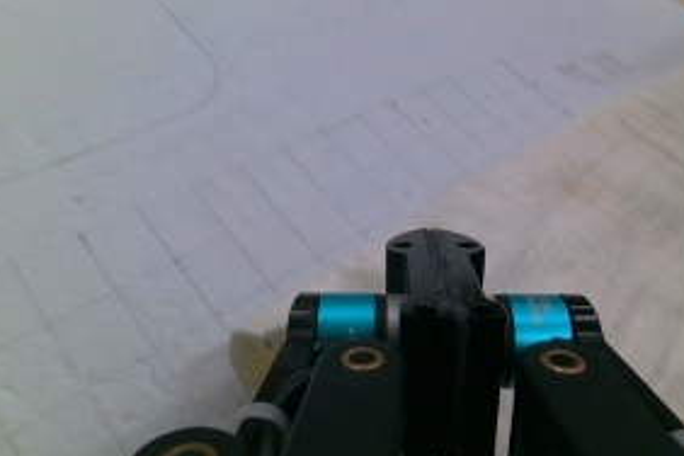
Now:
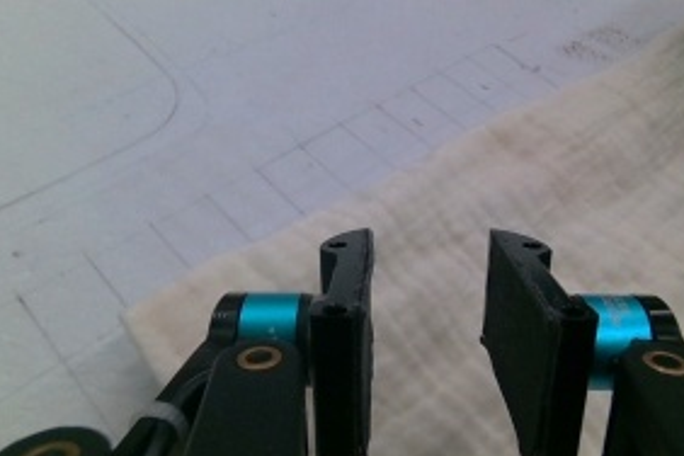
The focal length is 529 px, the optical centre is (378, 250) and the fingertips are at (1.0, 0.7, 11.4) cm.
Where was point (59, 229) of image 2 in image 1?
[114, 182]
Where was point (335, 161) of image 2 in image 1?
[352, 148]
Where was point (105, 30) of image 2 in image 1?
[156, 13]
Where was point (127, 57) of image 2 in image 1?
[175, 39]
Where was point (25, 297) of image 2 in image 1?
[85, 235]
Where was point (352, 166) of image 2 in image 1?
[367, 154]
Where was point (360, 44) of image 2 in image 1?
[380, 47]
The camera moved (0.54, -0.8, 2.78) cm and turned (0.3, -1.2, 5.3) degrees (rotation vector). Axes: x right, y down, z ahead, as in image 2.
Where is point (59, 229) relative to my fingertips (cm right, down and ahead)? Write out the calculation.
In image 1: (114, 182)
Lens distortion: small
With the camera's turn undone = (114, 182) rotated by (-0.3, 1.2, -5.3) degrees = (123, 209)
Disparity in x = 123 - 59 = 64 px
Pixels from centre = 123 - 378 = -255 px
Depth = (focal length * move right - pixels from centre * move ahead) / disparity = (529 * 0.54 - (-255) * 2.78) / 64 = (285.66 - (-708.9)) / 64 = 994.56 / 64 = 15.5 cm
Right of the camera = (x - centre x) * depth / focal length = (59 - 378) * 15.5 / 529 = -9.3 cm
Down from the camera = (y - centre y) * depth / focal length = (229 - 250) * 15.5 / 529 = -0.6 cm
Offset = (right, down, depth) - fingertips = (-9.3, -0.6, 15.5) - (1.0, 0.7, 11.4) = (-10.3, -1.3, 4.1) cm
Between the fingers? no
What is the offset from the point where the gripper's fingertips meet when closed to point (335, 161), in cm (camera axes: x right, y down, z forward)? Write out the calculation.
In image 1: (352, 148)
Lens distortion: small
With the camera's turn undone = (352, 148) rotated by (-0.3, 1.2, -5.3) degrees = (354, 153)
Disparity in x = 354 - 335 = 19 px
Pixels from centre = 354 - 378 = -24 px
Depth = (focal length * move right - pixels from centre * move ahead) / disparity = (529 * 0.54 - (-24) * 2.78) / 19 = (285.66 - (-66.72)) / 19 = 352.38 / 19 = 18.5 cm
Right of the camera = (x - centre x) * depth / focal length = (335 - 378) * 18.5 / 529 = -1.5 cm
Down from the camera = (y - centre y) * depth / focal length = (161 - 250) * 18.5 / 529 = -3.1 cm
Offset = (right, down, depth) - fingertips = (-1.5, -3.1, 18.5) - (1.0, 0.7, 11.4) = (-2.5, -3.8, 7.1) cm
Between the fingers? no
